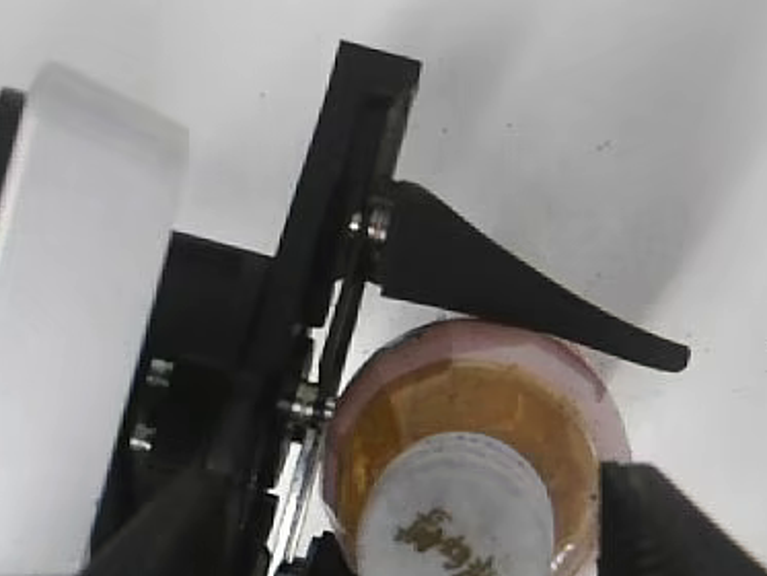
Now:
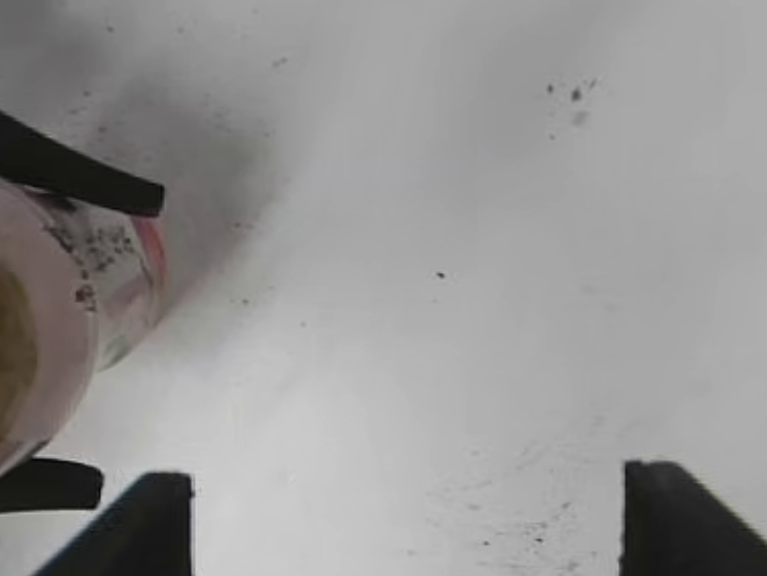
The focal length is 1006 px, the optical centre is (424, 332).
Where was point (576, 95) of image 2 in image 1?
out of view
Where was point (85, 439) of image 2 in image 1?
hidden
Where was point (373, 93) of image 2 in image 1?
[699, 169]
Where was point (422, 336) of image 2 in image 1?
[758, 405]
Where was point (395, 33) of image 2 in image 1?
[721, 109]
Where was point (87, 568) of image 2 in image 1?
on the gripper
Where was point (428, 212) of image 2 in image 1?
[760, 282]
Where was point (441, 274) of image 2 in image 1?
out of view
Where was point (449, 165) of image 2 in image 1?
out of view
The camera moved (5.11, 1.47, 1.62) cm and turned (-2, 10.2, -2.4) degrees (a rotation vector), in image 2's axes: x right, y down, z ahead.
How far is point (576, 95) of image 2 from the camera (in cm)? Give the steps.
Match in image 1: out of view, so can't triangulate
Depth by eye ≈ 34.2 cm
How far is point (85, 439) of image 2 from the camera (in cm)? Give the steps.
Match in image 1: hidden, so can't triangulate
Depth by eye ≈ 34.7 cm
